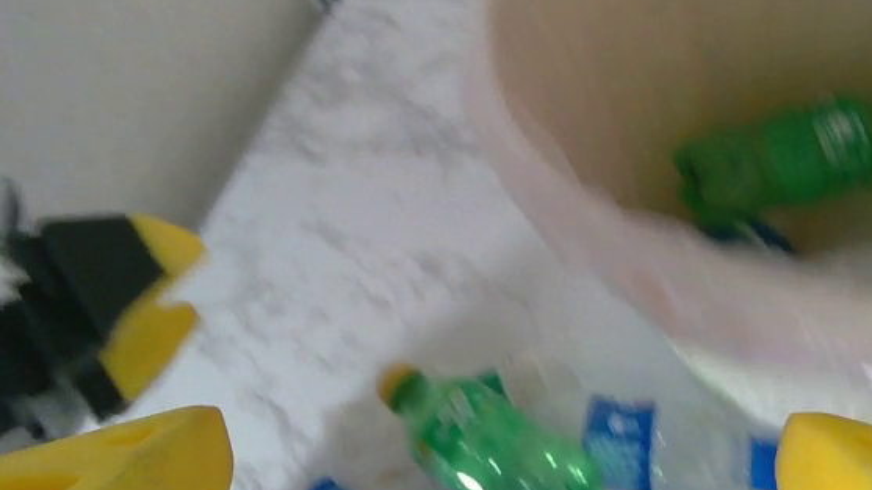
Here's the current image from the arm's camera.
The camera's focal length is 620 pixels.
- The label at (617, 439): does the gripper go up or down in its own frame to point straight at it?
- down
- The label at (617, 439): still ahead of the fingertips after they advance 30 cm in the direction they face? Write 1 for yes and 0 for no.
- 0
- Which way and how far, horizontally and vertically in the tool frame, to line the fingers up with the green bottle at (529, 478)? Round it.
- 1 cm right, 20 cm down
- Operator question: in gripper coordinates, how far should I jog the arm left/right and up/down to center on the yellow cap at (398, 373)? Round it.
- 7 cm left, 20 cm down
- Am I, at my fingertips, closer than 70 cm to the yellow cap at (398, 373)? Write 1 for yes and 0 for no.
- 1
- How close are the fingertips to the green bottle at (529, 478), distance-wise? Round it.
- 26 cm
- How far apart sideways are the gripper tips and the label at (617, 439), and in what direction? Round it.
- 7 cm right
